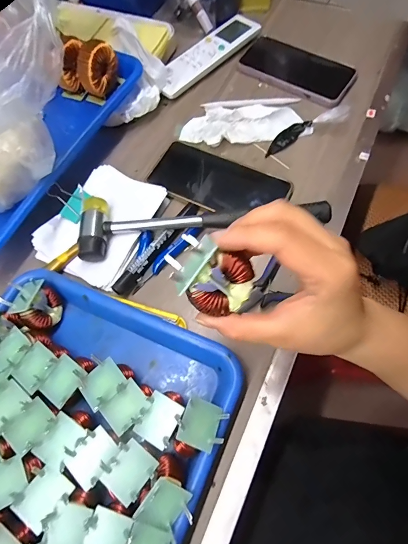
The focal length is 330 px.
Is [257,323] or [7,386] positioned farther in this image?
[7,386]

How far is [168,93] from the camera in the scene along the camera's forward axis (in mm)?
444

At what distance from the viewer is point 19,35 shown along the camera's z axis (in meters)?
0.245

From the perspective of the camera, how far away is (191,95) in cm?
46.3

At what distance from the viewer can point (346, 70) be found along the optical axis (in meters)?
0.454

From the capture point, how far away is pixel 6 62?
0.245 metres

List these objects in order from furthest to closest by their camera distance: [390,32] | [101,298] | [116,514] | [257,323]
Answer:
1. [390,32]
2. [101,298]
3. [116,514]
4. [257,323]

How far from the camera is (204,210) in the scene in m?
0.383

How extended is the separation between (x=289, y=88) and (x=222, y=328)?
394 millimetres

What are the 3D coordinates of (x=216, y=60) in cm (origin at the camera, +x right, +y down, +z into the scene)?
(1.8, -30.2, 46.5)

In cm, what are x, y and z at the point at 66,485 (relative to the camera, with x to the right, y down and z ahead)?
(-10.5, 16.2, 24.8)

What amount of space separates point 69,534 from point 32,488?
43 millimetres

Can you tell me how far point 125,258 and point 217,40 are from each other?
0.357 metres

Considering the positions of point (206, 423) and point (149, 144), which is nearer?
point (206, 423)

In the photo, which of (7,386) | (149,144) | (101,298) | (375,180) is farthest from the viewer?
(375,180)

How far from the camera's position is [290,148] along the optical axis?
409 millimetres

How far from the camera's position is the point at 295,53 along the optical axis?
1.528 feet

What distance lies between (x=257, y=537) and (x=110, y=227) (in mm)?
376

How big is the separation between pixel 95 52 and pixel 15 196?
0.187 m

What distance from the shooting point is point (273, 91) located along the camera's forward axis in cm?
46.4

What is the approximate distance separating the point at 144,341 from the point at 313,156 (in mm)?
303

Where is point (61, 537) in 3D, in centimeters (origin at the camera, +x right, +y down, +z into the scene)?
(-10.1, 18.8, 23.1)

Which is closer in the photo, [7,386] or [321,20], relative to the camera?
[7,386]
